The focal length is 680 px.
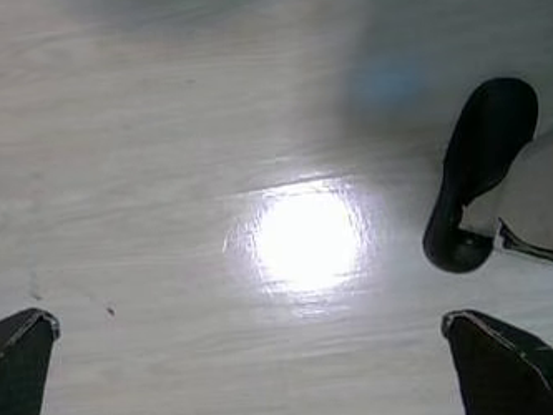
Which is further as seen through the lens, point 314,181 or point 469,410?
point 314,181

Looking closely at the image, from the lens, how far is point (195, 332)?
2.111ft

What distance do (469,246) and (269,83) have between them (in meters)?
0.22

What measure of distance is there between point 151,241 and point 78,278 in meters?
0.08

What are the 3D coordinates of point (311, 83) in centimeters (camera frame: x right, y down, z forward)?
(2.9, -10.8, 59.9)

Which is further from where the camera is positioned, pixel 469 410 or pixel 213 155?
pixel 213 155

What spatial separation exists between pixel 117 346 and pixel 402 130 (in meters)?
0.34

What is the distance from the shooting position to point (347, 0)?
0.58 metres

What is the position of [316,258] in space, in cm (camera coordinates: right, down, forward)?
(3.5, 4.7, 63.3)

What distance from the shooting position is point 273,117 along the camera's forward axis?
0.60 metres

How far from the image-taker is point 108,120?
0.60 meters

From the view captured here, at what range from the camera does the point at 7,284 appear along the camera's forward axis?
24.97 inches

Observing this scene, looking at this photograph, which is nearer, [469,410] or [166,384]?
[469,410]

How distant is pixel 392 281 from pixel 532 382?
561 mm

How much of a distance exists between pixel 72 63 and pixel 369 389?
415 millimetres

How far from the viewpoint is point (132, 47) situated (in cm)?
58.7

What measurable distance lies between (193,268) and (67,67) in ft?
0.71

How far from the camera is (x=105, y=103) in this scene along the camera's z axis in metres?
0.60

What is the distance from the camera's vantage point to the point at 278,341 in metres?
0.65

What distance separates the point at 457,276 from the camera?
0.64 meters

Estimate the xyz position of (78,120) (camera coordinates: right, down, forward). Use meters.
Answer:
(-0.180, -0.079, 0.601)
